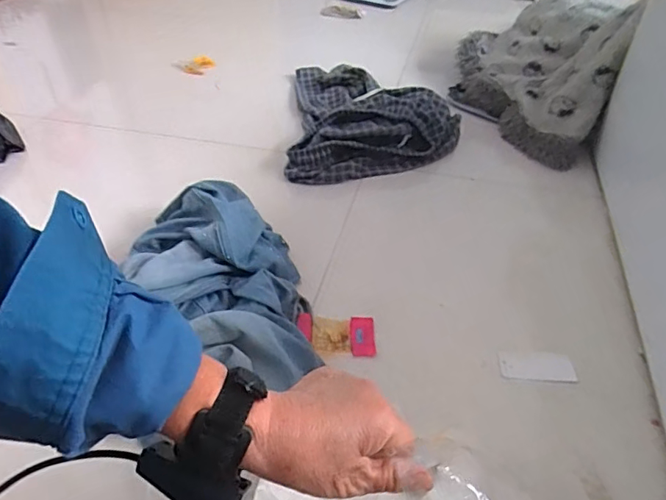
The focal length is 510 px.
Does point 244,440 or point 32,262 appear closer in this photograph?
point 32,262

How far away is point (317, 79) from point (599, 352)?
95.4 centimetres

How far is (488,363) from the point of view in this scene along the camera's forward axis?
2.275 feet

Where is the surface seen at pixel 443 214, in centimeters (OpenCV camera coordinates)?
(20.9, -6.7, 95.5)

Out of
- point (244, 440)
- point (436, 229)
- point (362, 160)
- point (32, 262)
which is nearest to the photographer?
point (32, 262)

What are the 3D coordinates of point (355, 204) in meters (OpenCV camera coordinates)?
(0.044, -0.088, 0.989)

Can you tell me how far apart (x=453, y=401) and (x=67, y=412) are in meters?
0.51

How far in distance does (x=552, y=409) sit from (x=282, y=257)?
0.44 meters

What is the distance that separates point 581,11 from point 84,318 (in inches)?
51.07

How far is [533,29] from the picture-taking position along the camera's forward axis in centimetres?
127.7

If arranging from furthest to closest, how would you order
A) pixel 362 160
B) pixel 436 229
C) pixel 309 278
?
pixel 362 160 > pixel 436 229 > pixel 309 278

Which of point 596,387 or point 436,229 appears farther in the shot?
point 436,229

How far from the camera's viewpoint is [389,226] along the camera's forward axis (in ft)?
3.11

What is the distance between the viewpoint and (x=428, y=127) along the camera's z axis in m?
1.07

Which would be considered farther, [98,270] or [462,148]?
[462,148]

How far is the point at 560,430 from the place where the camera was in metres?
0.62

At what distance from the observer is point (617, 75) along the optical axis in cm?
101.1

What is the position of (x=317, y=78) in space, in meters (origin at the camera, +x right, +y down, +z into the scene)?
(-0.042, -0.454, 1.338)

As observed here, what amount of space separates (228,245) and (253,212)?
0.214 feet

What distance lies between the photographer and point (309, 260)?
0.85m

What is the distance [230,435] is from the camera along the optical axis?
286 mm

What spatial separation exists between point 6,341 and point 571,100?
42.80 inches

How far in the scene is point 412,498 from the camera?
427 millimetres
